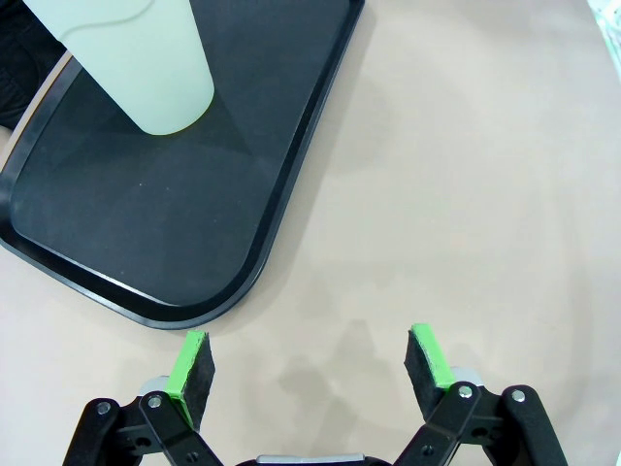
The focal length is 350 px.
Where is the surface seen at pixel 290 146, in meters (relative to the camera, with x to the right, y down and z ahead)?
(-0.012, -0.060, 0.220)

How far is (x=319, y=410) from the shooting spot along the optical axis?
0.175 m

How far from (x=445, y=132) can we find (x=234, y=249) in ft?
0.525

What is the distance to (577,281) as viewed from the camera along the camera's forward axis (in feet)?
0.611

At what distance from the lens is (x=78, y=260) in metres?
0.206

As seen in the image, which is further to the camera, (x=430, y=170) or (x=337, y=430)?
(x=430, y=170)

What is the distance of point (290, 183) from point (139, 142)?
0.122 m

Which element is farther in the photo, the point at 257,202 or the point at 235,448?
the point at 257,202

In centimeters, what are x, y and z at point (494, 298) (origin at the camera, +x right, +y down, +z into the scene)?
(11.0, 3.5, 18.8)

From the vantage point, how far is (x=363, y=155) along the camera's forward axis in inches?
8.64

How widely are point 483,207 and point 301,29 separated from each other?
0.198m

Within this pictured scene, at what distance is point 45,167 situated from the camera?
0.762 ft

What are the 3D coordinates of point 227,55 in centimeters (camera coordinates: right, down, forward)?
(-6.5, -14.6, 24.9)

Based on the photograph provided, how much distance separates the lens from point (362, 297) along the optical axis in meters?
0.193

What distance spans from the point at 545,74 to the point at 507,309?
21.7 cm

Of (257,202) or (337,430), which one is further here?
(257,202)

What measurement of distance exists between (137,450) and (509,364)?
194 mm

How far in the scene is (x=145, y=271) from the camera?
0.659 feet

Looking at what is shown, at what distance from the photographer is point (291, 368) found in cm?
18.3

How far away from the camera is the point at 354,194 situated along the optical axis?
0.695ft

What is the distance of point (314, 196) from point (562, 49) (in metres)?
0.303
